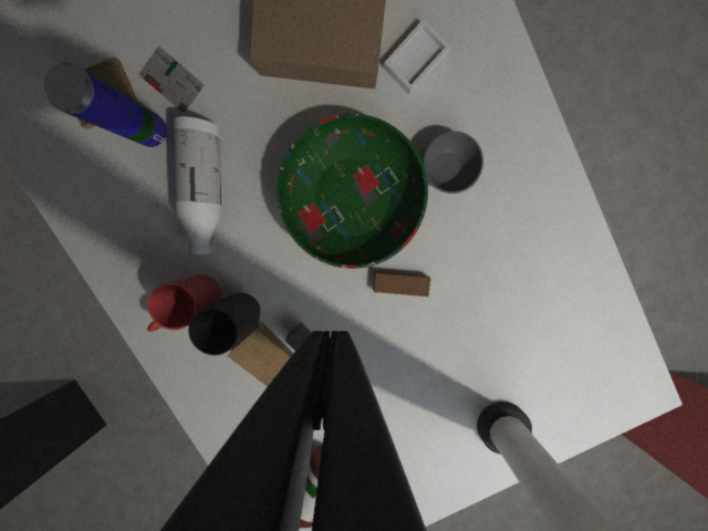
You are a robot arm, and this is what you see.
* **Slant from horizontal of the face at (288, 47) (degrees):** 0
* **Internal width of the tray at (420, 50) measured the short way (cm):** 4.5
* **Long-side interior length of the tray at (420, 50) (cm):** 7.2
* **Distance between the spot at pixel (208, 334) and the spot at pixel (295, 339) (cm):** 12.8
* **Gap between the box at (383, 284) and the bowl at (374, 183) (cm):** 2.6
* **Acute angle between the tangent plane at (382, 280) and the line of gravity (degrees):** 89
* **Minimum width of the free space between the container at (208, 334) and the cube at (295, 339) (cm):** 5.5
